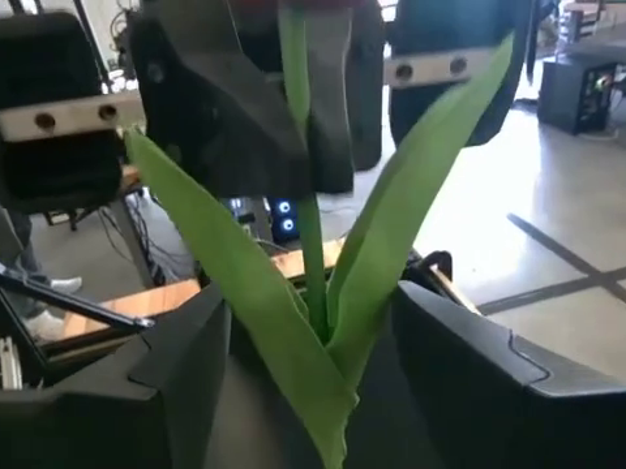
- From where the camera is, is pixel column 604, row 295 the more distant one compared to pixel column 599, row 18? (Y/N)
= N
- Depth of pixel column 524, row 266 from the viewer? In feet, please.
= 6.8
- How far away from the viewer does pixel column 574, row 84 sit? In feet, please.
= 10.2
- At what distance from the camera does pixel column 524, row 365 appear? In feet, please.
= 0.2
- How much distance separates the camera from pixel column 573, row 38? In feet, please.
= 10.9
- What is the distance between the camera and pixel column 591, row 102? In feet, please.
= 10.2
